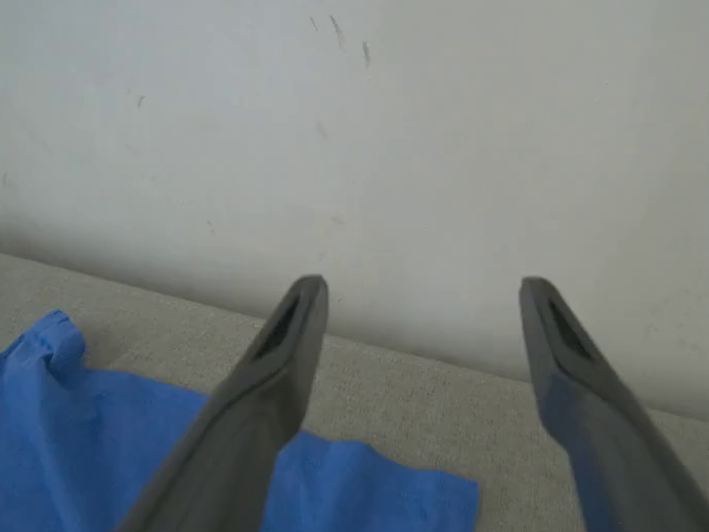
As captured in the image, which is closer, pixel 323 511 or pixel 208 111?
pixel 323 511

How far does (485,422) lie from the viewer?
0.34 metres

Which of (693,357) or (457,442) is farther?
(693,357)

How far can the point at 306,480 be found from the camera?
312 millimetres

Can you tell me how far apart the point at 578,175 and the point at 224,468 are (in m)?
0.29

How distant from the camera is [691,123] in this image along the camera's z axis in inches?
9.77

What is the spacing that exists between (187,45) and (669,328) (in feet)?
1.34

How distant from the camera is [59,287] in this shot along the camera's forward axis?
0.43m

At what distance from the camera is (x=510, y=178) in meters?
0.32

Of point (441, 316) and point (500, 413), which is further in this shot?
point (441, 316)

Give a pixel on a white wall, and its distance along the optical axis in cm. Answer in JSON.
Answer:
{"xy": [489, 13], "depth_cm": 24.5}

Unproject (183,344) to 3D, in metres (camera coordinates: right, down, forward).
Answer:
(-0.122, 0.056, 0.389)

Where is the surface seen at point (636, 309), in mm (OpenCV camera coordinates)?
(219, 35, 370)

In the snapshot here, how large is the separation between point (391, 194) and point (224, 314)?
0.16 m

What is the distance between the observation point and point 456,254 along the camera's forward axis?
392 mm

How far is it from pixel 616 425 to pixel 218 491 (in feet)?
0.17

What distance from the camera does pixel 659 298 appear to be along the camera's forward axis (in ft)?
1.16

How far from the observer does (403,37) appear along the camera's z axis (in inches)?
10.71
